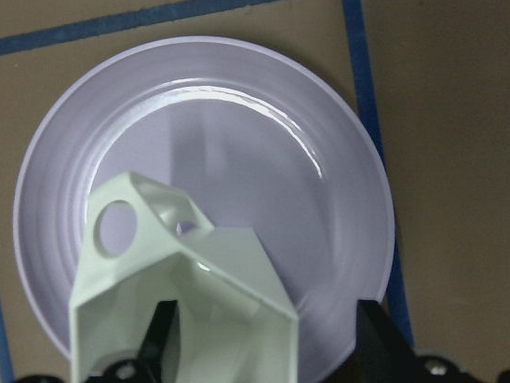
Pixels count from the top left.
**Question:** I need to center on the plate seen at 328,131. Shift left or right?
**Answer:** Right.

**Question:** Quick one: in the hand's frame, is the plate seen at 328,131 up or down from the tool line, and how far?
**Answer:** Up: 66 mm.

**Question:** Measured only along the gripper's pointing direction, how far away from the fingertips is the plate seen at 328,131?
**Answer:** 67 mm.

